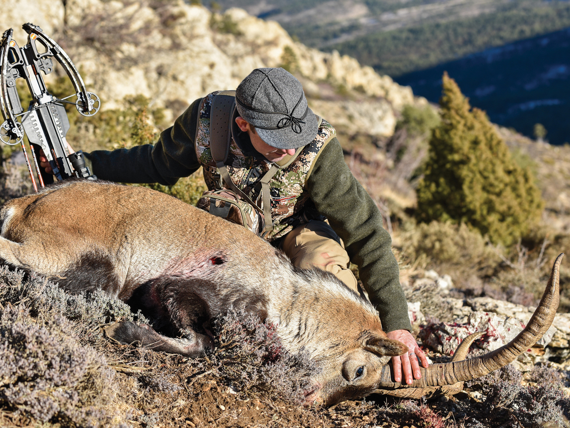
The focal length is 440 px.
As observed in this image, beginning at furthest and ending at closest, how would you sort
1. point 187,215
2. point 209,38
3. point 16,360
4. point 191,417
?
1. point 209,38
2. point 187,215
3. point 191,417
4. point 16,360

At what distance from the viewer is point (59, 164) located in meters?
3.66

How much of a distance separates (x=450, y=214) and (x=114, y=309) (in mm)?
10195

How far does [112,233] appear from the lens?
2.83 metres

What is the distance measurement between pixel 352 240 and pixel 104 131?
6.22 meters

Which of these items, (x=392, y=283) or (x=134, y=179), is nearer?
(x=392, y=283)

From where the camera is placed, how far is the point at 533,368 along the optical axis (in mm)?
3932

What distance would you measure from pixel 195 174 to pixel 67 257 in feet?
9.09

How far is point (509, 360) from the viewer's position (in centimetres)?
262

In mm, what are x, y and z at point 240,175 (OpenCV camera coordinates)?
(-342, -291, 3358)

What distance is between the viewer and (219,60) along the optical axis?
17.1 meters

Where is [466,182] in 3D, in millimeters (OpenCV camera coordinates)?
(4468, -770, 10992)

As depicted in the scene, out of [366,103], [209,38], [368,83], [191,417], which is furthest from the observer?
[368,83]

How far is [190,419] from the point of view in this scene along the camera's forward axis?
2.44 m

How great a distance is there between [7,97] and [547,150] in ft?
152

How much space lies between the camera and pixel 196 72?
1557 centimetres

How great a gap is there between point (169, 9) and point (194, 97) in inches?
174

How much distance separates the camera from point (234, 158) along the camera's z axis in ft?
11.0

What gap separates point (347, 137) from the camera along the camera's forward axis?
97.4 feet

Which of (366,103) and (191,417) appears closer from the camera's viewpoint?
(191,417)

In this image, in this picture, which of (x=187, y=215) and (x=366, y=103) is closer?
(x=187, y=215)

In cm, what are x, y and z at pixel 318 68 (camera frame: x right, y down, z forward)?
(334, -1453, 4447)

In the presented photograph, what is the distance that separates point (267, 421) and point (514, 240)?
957 centimetres
